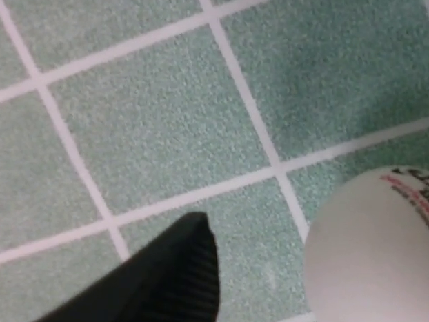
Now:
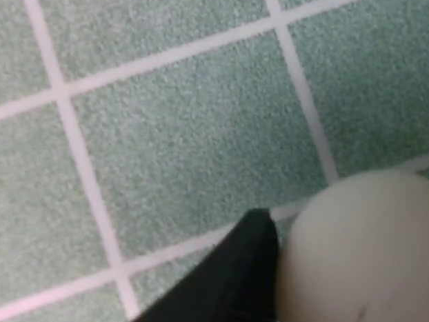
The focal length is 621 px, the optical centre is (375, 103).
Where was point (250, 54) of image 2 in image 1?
out of view
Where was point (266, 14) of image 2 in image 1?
out of view
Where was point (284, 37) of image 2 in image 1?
out of view
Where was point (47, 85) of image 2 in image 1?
out of view
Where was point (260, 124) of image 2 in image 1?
out of view
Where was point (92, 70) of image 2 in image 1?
out of view
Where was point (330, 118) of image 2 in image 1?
out of view
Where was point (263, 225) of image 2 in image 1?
on the gripper
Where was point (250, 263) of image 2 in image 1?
on the gripper
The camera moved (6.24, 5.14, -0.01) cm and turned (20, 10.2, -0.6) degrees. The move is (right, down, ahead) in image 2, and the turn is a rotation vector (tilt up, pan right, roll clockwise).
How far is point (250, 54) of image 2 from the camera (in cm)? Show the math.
In image 1: out of view, so can't triangulate
Estimated depth ~ 13.4 cm
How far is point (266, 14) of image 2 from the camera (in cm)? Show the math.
In image 1: out of view, so can't triangulate
Estimated depth ~ 13.5 cm
